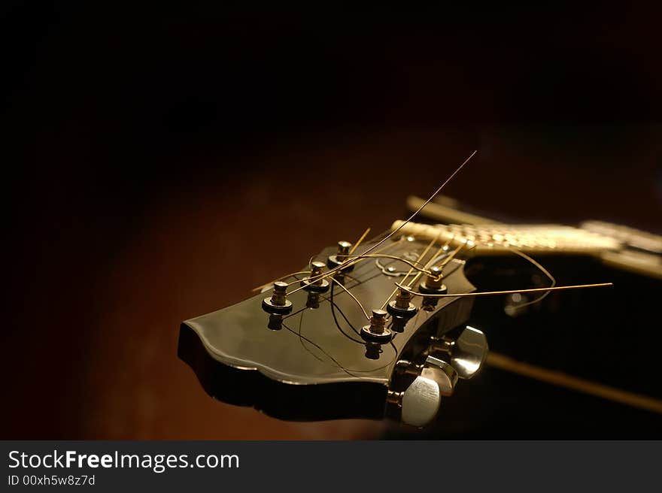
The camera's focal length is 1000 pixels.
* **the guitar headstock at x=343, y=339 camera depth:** 462 millimeters
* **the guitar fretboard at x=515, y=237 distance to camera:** 664 millimeters
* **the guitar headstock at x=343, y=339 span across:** 78 millimeters
